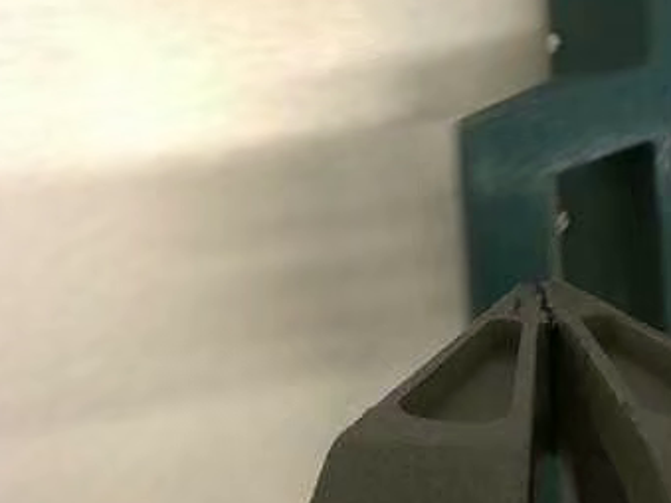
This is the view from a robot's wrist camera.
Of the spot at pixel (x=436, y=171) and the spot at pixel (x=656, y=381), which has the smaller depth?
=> The spot at pixel (x=656, y=381)
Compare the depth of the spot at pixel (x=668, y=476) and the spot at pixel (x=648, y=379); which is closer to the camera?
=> The spot at pixel (x=668, y=476)
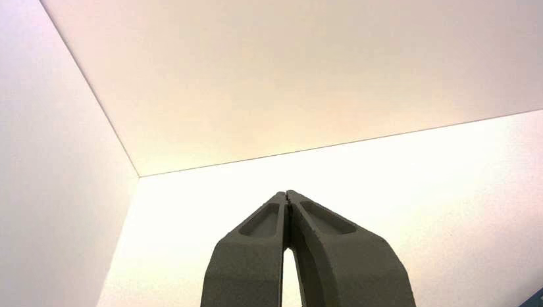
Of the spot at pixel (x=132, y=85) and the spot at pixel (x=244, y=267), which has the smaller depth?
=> The spot at pixel (x=244, y=267)
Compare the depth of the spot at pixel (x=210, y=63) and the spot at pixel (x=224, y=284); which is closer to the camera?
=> The spot at pixel (x=224, y=284)
